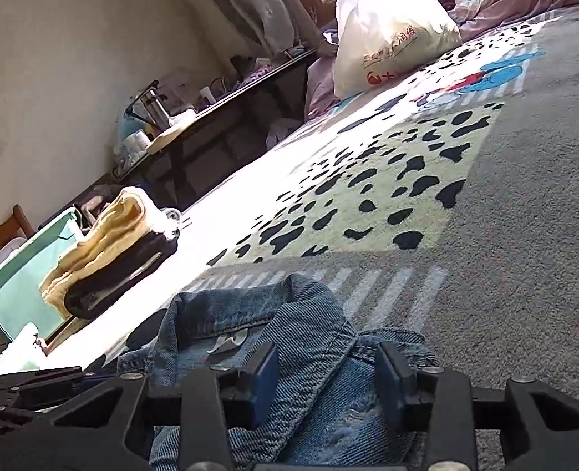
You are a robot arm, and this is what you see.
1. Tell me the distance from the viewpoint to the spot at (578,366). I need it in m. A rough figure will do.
0.11 m
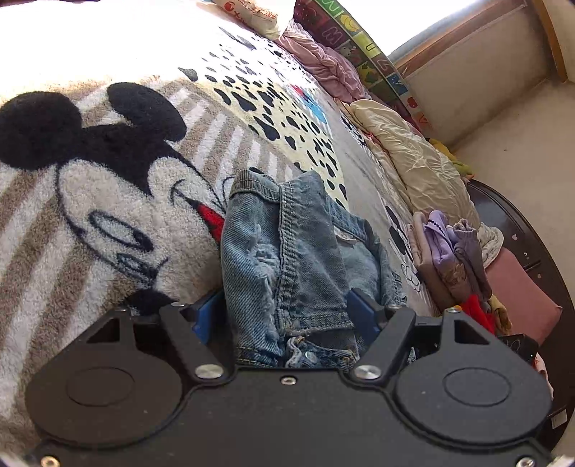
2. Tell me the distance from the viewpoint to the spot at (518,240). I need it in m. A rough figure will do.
1.02 m
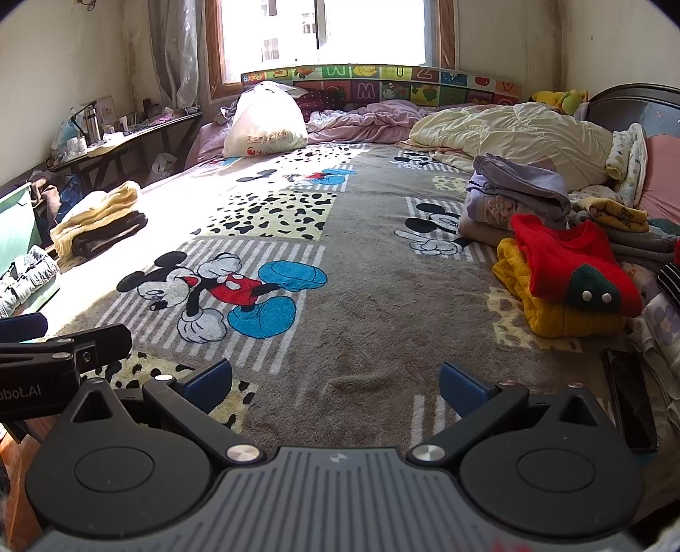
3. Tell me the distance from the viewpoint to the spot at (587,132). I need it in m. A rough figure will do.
0.74 m
